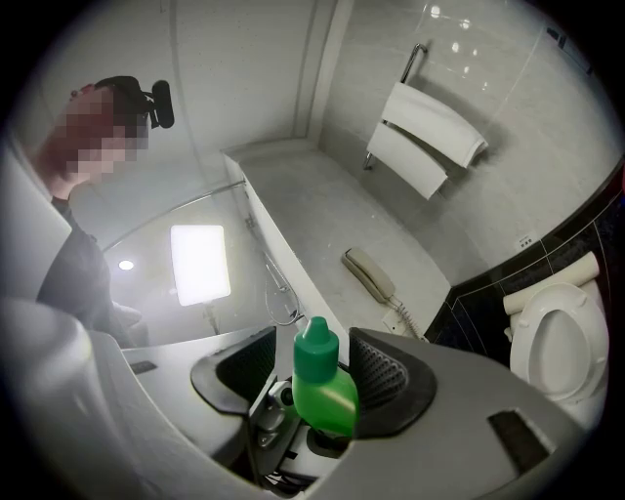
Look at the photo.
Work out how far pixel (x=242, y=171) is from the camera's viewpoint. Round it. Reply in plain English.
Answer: The depth is 70 cm.
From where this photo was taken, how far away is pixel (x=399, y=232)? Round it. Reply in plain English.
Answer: Approximately 67 cm.
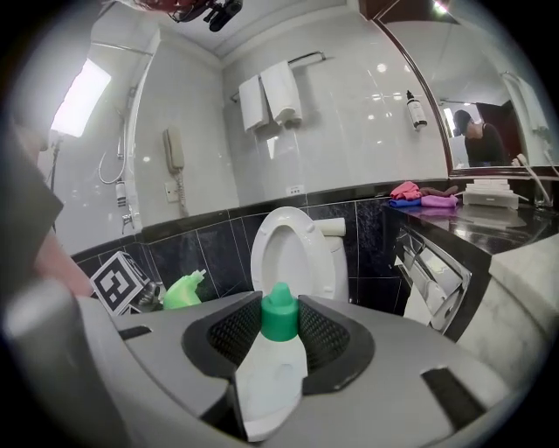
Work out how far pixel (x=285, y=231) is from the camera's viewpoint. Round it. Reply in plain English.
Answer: The depth is 50 cm.
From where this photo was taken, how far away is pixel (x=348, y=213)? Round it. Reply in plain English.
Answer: Approximately 58 cm.
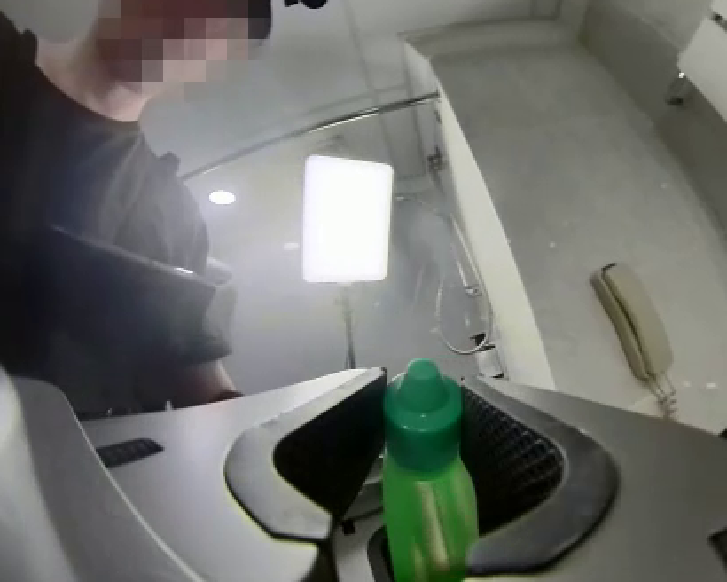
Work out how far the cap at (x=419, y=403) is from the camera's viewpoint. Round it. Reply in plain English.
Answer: The depth is 10 cm.
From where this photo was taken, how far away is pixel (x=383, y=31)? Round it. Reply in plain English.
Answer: Approximately 59 cm.
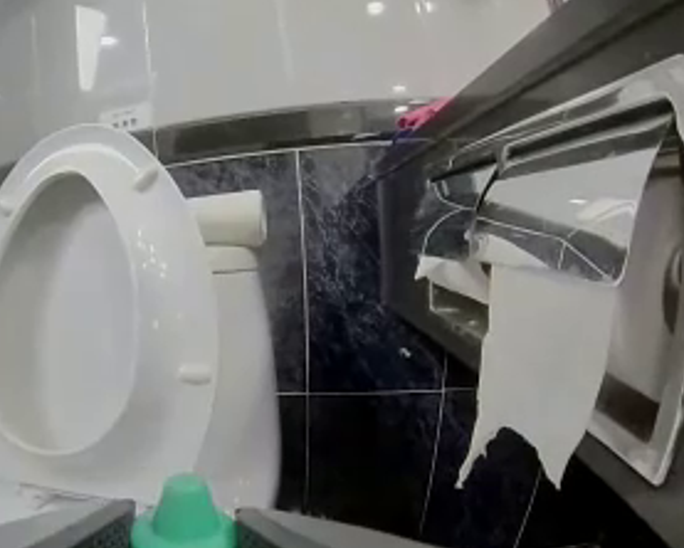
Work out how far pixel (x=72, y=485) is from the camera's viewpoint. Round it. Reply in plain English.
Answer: The depth is 28 cm.
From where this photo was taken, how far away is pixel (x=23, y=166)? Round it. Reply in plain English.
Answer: Approximately 34 cm.
